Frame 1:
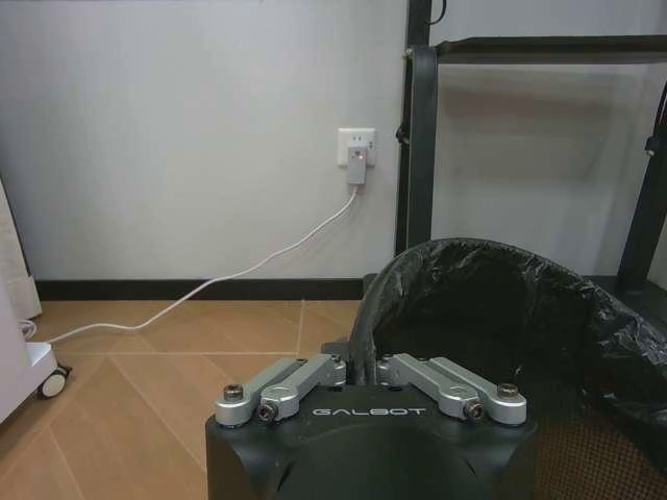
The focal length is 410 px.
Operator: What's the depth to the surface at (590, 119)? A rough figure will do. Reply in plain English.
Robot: The distance between the lens and the surface at (590, 119) is 918 millimeters.
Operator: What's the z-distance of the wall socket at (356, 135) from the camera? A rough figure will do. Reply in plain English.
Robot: The range from the camera to the wall socket at (356, 135) is 921 millimeters.
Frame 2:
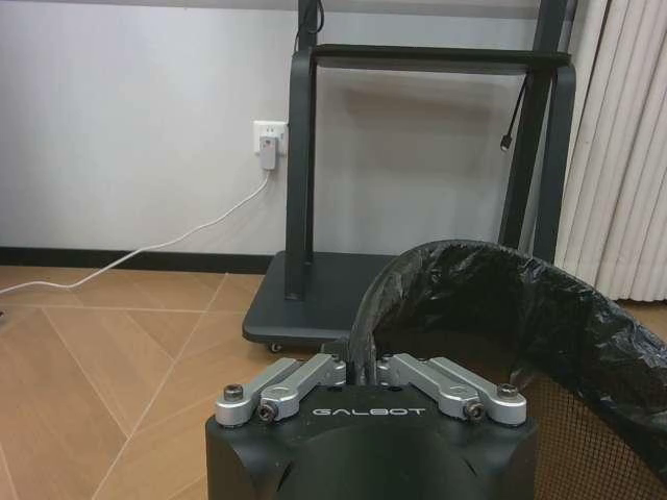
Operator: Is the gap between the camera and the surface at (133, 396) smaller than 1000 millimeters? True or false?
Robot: true
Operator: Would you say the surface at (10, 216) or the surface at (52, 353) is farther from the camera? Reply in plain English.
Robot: From the camera's viewpoint, the farther of the surface at (10, 216) and the surface at (52, 353) is the surface at (10, 216).
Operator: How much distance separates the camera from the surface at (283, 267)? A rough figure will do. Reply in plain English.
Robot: The distance from the camera to the surface at (283, 267) comes out to 1051 millimeters.
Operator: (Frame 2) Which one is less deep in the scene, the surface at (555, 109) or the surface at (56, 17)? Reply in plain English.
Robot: Of the surface at (555, 109) and the surface at (56, 17), nearest the camera position is the surface at (555, 109).
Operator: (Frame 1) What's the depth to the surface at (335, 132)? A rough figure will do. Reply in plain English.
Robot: By my estimate, the surface at (335, 132) is 925 millimeters from the camera.
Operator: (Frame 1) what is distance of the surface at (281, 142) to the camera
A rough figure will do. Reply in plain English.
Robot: The z-distance from the camera to the surface at (281, 142) is 933 millimeters.
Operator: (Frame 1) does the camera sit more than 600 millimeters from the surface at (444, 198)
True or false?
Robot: true
